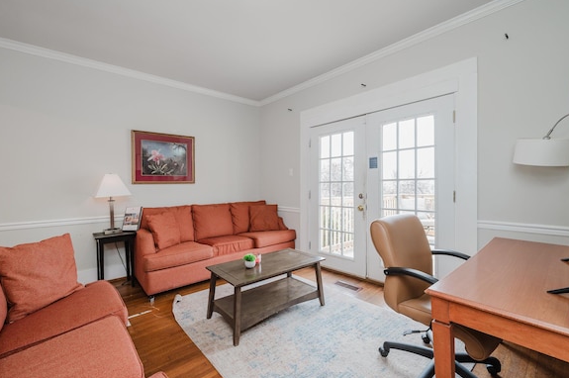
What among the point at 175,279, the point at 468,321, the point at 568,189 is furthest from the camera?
the point at 175,279

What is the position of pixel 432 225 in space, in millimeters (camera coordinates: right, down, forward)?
(1539, 380, 2774)

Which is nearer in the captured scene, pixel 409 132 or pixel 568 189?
pixel 568 189

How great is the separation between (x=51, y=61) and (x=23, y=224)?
1862 mm

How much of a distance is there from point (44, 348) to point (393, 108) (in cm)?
344

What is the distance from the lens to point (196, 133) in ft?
13.6

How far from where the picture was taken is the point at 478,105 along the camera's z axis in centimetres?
247

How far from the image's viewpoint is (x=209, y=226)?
3.79 meters

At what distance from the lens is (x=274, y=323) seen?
226 cm

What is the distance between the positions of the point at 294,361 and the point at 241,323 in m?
0.50

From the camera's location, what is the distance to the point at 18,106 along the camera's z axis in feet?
9.29

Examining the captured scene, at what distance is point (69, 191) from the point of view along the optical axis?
3.11 m

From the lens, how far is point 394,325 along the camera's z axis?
223 cm

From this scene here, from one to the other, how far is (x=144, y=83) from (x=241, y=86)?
4.48 feet

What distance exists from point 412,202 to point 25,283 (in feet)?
10.8

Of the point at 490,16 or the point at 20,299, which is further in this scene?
the point at 490,16

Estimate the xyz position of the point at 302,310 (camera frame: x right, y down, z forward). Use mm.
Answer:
(165, 1156, 2483)

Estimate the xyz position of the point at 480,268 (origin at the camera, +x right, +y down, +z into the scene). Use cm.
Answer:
(104, 42, 141)

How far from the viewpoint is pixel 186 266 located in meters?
2.99

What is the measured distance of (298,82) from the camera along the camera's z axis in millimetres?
4050

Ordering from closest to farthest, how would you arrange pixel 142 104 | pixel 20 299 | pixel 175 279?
pixel 20 299
pixel 175 279
pixel 142 104

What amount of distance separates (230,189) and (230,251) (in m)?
1.42

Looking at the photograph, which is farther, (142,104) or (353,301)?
(142,104)
